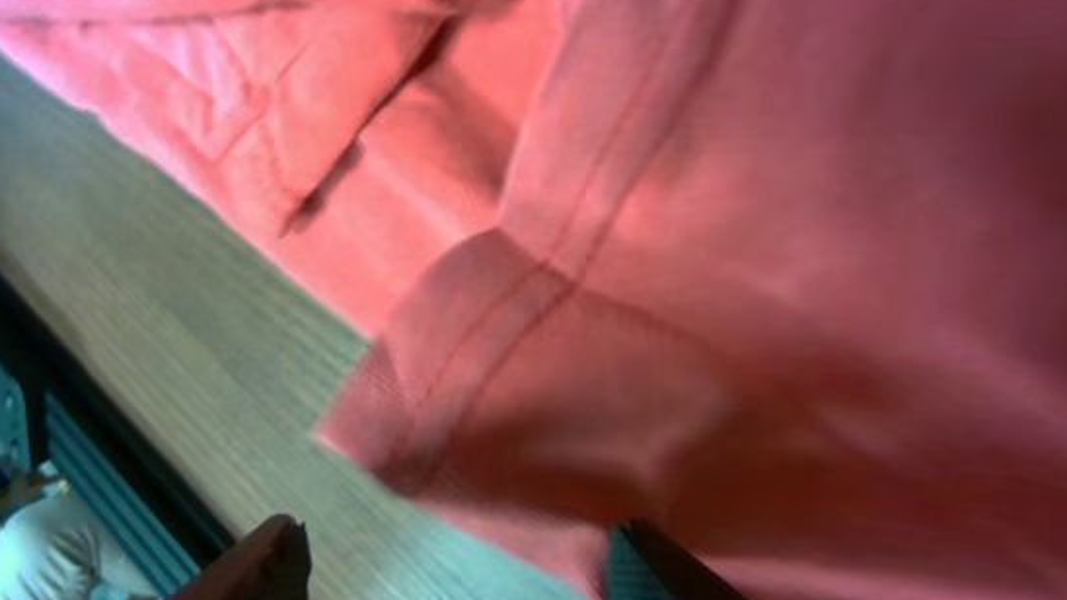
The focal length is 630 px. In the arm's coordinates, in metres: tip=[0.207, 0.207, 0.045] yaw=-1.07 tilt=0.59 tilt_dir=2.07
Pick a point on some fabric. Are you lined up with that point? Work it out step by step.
Fabric: at (698, 186)
Going straight down, the gripper lands at: (554, 441)
Gap right in the picture ≈ 0.016 m
Gap up in the picture ≈ 0.048 m
Picture right, in the arm's axes = (cos(yaw), sin(yaw)) = (cos(-1.07), sin(-1.07)) = (0.480, -0.877)
Picture up, in the arm's axes = (-sin(yaw), cos(yaw)) = (0.877, 0.480)
Move = gap right × picture right + gap up × picture up = 0.016 × (0.480, -0.877) + 0.048 × (0.877, 0.480) = (0.050, 0.009) m
Goal = tip + move = (0.207, 0.207) + (0.050, 0.009) = (0.257, 0.216) m
Distance to move = √(0.050² + 0.009²) = 0.051 m
Lined up (within 0.02 m)? 0.051 ≥ 0.02, so no
